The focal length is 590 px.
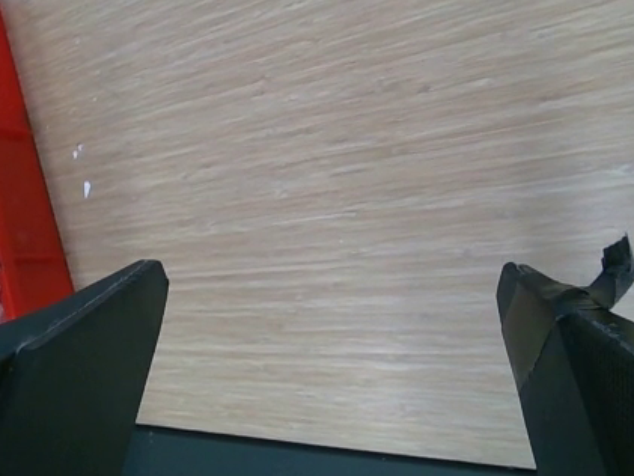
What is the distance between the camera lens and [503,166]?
1.200 feet

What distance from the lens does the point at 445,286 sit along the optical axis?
1.276 ft

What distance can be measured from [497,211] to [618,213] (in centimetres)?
7.0

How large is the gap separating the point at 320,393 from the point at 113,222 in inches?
10.55

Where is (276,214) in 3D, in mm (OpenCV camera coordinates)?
(-31, -19, 465)

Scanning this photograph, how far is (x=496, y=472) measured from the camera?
1.226 feet

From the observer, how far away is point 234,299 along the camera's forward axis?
489 mm

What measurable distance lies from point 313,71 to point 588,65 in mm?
196

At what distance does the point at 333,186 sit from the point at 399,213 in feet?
0.189

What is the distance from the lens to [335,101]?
17.05 inches

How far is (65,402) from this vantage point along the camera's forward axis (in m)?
0.100

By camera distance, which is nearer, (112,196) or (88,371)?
(88,371)

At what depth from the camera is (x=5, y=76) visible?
0.642 m

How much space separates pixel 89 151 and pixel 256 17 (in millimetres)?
233

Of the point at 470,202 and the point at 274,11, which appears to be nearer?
the point at 470,202

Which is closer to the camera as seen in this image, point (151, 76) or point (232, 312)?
point (232, 312)

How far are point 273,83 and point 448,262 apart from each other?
0.657ft

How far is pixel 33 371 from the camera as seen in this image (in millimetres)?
89

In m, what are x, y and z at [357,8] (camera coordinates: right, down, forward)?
(0.030, -0.169, 0.421)

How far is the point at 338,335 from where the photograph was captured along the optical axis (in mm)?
435

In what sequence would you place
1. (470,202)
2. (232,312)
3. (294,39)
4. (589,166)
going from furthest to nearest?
(232,312) > (294,39) > (470,202) > (589,166)

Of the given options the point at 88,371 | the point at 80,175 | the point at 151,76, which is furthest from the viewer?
the point at 80,175

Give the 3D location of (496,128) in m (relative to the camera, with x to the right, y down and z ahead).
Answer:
(0.114, -0.070, 0.367)
